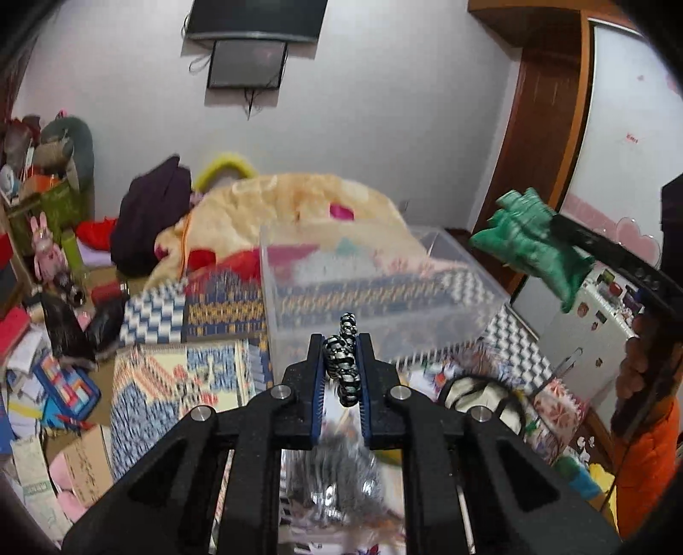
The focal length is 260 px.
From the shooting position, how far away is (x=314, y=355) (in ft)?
0.33

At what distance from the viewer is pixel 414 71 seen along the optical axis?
1311 mm

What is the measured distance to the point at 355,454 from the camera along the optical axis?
0.511 feet

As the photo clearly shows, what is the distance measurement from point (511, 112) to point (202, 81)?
239.1cm

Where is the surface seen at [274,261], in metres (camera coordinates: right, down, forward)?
(-0.084, -0.018, 0.320)

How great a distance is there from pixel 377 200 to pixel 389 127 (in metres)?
0.96

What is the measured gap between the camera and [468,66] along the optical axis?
4.452ft

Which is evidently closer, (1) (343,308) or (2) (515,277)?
(1) (343,308)

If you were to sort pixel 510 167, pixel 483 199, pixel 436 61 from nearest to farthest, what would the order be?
pixel 436 61 < pixel 510 167 < pixel 483 199

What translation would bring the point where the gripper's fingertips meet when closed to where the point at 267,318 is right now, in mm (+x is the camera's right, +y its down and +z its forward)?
(-56, -3, 58)

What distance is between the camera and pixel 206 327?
253 millimetres

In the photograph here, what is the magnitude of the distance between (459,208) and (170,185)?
7.457ft

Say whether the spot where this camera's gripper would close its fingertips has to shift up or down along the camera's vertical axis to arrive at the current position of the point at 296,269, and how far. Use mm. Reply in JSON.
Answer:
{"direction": "up", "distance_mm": 43}

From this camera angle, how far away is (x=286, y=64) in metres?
1.08

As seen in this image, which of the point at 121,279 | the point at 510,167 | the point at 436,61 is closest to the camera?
the point at 121,279

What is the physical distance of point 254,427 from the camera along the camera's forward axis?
58 mm

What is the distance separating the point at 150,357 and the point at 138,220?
2.007 feet

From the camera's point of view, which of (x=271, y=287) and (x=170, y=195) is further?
(x=170, y=195)

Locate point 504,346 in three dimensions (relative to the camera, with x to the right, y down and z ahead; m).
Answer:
(0.222, 0.096, 0.300)

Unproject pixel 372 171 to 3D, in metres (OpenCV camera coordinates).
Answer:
(0.207, -0.714, 1.702)

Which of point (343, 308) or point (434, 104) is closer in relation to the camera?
point (343, 308)

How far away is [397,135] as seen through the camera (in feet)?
5.21

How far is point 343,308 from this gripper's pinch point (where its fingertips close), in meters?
0.18

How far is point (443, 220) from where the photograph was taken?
2.23 metres

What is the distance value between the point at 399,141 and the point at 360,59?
2.112 ft

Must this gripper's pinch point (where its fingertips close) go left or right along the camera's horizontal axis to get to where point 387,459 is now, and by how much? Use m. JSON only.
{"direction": "right", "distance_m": 0.033}

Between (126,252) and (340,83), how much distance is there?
55.50 inches
